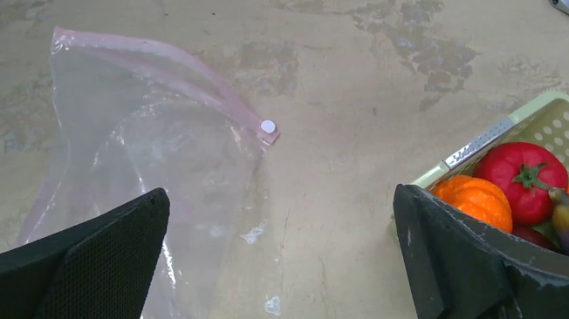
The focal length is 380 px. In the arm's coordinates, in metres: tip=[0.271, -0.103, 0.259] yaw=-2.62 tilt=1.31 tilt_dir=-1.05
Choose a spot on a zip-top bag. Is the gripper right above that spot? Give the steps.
Zip-top bag: pixel (149, 152)
Where the gripper would land: (299, 267)
Gap right in the picture ~ -0.166 m
Gap up in the picture ~ 0.120 m
Picture right, in the arm's axes = (cos(yaw), sin(yaw)) = (cos(-2.62), sin(-2.62)) = (-0.867, -0.498)
Picture up, in the arm's axes = (-sin(yaw), cos(yaw)) = (0.498, -0.867)
Move = gap right * picture right + gap up * picture up = -0.166 * (-0.867, -0.498) + 0.120 * (0.498, -0.867) = (0.204, -0.021) m
Target = tip + move = (0.271, -0.103) + (0.204, -0.021) = (0.475, -0.124) m
Length of the move = sqrt(0.204**2 + (-0.021)**2) = 0.205 m
Lined up (within 0.02 m)? 0.205 >= 0.02, so no
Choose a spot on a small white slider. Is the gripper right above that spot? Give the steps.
Small white slider: pixel (268, 126)
Where the gripper would land: (299, 267)
Gap right in the picture ~ -0.035 m
Gap up in the picture ~ 0.148 m
Picture right, in the arm's axes = (cos(yaw), sin(yaw)) = (cos(-2.62), sin(-2.62)) = (-0.867, -0.498)
Picture up, in the arm's axes = (-sin(yaw), cos(yaw)) = (0.498, -0.867)
Move = gap right * picture right + gap up * picture up = -0.035 * (-0.867, -0.498) + 0.148 * (0.498, -0.867) = (0.104, -0.111) m
Target = tip + move = (0.271, -0.103) + (0.104, -0.111) = (0.375, -0.214) m
Length of the move = sqrt(0.104**2 + (-0.111)**2) = 0.152 m
Lined up (within 0.02 m)? 0.152 >= 0.02, so no
